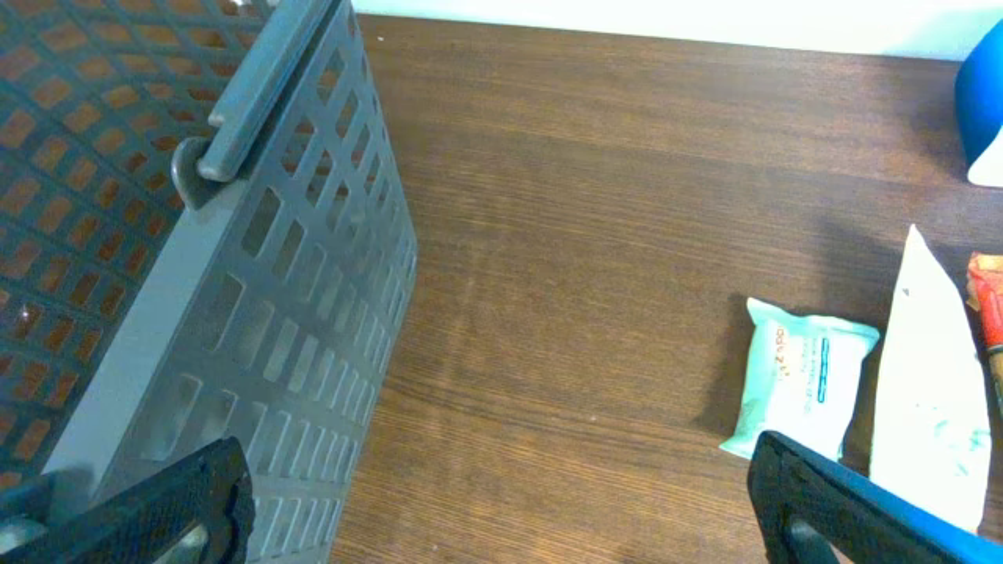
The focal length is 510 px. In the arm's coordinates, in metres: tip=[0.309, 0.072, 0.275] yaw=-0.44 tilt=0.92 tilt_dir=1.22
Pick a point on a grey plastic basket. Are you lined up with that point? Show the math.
Grey plastic basket: pixel (284, 345)
Spot straight below the gripper: (549, 515)
Offset right in the image ~ -0.104 m
Offset up in the image ~ 0.059 m
Image right, in the arm's axes = (cos(yaw), sin(yaw)) = (cos(-0.44), sin(-0.44)) = (0.905, -0.426)
Image up, in the arm's axes = (-sin(yaw), cos(yaw)) = (0.426, 0.905)
Move = offset right * image right + offset up * image up = -0.104 * (0.905, -0.426) + 0.059 * (0.426, 0.905) = (-0.069, 0.098) m
New position = tip + move = (0.309, 0.072) + (-0.069, 0.098) = (0.240, 0.170) m
Length of the move = sqrt((-0.069)**2 + 0.098**2) = 0.120 m
Lined up (within 0.02 m)? 0.120 >= 0.02, so no
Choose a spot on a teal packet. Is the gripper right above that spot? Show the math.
Teal packet: pixel (809, 350)
Spot straight below the gripper: (549, 515)
Offset right in the image ~ 0.179 m
Offset up in the image ~ 0.100 m
Image right, in the arm's axes = (cos(yaw), sin(yaw)) = (cos(-0.44), sin(-0.44)) = (0.905, -0.426)
Image up, in the arm's axes = (-sin(yaw), cos(yaw)) = (0.426, 0.905)
Move = offset right * image right + offset up * image up = 0.179 * (0.905, -0.426) + 0.100 * (0.426, 0.905) = (0.205, 0.014) m
New position = tip + move = (0.309, 0.072) + (0.205, 0.014) = (0.514, 0.086) m
Length of the move = sqrt(0.205**2 + 0.014**2) = 0.205 m
Lined up (within 0.02 m)? 0.205 >= 0.02, so no
